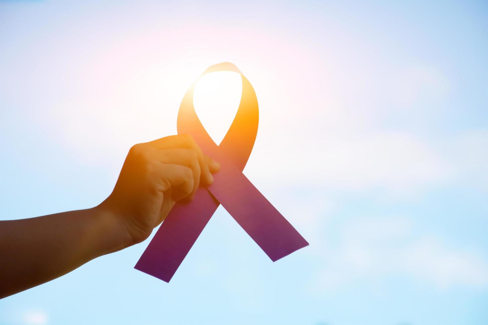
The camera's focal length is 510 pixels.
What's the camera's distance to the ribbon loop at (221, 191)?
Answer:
about 20.7 inches
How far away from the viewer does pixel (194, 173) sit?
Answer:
about 19.3 inches
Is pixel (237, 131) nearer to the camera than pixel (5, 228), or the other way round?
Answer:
pixel (5, 228)
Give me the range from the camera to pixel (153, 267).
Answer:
about 19.6 inches
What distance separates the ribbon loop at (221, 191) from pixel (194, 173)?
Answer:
about 1.8 inches
